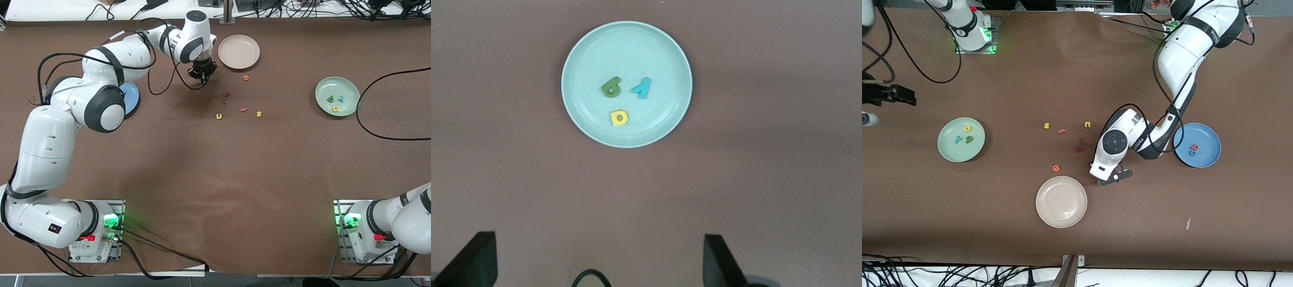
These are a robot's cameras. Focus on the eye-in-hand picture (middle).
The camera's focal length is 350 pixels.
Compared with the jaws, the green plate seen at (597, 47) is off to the left.
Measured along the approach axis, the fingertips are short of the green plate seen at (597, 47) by 38.5 centimeters.
